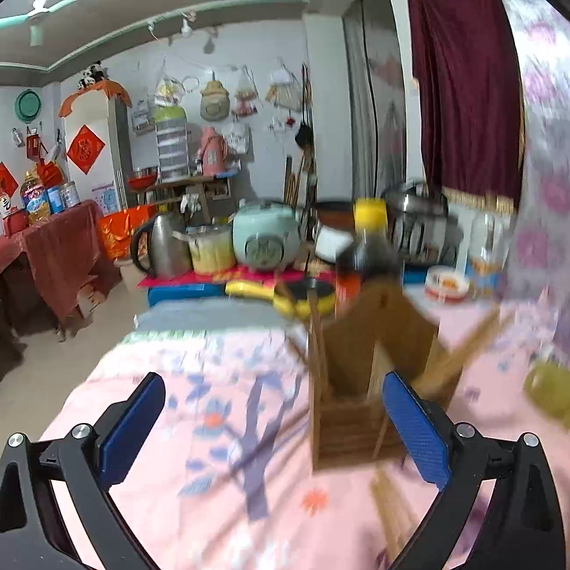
### A point one quarter of the way from the rice cooker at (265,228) toward the kettle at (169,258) lies on which side of the rice cooker, left or right?
left

### So that the arms' paths don't cross, which object should the right-hand arm in the image handle, the rice cooker or the kettle?
the rice cooker

